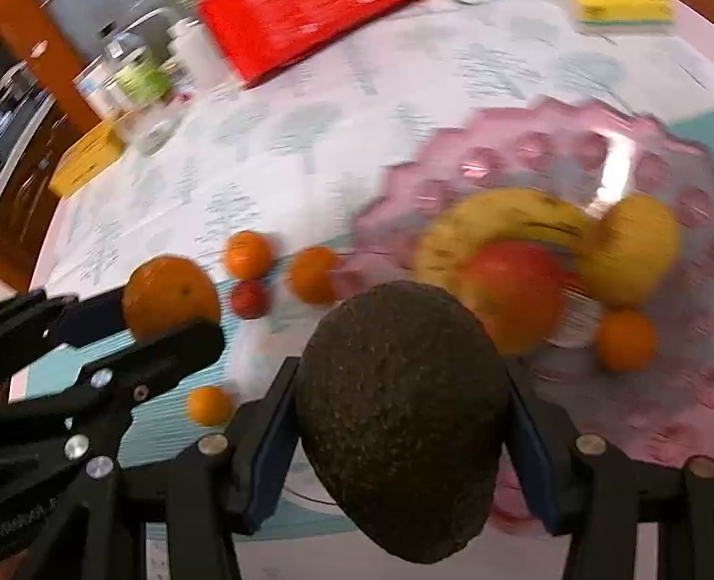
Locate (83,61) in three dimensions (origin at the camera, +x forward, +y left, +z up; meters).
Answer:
(0.580, 0.568, 0.434)

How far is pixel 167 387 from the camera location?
11.8 cm

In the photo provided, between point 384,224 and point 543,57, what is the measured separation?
306 millimetres

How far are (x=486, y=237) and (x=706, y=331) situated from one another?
0.157 meters

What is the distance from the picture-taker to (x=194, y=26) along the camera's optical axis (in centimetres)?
50.5

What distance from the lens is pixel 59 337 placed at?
0.131m

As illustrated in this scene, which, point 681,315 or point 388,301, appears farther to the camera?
point 681,315

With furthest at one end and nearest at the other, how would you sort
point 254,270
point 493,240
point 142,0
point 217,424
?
point 142,0 → point 254,270 → point 217,424 → point 493,240

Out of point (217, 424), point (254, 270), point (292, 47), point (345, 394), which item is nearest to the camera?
point (345, 394)

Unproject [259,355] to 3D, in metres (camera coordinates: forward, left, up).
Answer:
(0.318, 0.079, -0.053)

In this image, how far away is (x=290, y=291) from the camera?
33.5 centimetres

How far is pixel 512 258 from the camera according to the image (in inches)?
8.36

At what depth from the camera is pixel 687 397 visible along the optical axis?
6.51 inches

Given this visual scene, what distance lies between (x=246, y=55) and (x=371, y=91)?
0.204m

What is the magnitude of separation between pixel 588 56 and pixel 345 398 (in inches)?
18.17

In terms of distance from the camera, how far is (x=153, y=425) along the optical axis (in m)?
0.325

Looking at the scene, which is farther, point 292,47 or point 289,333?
point 292,47

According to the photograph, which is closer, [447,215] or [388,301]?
[388,301]

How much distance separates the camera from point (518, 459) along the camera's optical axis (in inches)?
3.34

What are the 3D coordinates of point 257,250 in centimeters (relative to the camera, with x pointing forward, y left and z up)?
(33.3, 8.4, 3.2)

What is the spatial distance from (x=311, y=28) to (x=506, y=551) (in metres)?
0.608

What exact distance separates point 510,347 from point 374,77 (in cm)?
37.2

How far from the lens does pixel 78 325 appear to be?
13.6 cm
